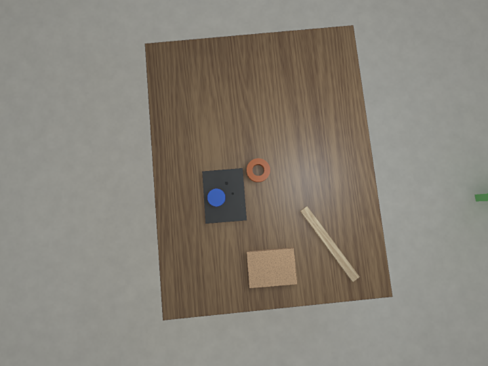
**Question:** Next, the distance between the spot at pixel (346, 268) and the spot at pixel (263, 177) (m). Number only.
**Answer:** 0.314

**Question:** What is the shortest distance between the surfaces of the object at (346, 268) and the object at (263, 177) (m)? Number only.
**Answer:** 0.123

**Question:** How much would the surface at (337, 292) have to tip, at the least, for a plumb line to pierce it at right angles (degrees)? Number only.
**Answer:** 0

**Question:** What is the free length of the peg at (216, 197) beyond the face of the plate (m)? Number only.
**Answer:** 0.012

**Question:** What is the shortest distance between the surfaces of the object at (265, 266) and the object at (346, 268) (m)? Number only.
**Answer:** 0.073

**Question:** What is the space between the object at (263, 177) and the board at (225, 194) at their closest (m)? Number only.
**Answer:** 0.010

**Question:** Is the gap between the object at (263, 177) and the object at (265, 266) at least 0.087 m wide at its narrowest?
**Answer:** Yes.

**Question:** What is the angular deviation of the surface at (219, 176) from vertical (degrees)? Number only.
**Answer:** 90

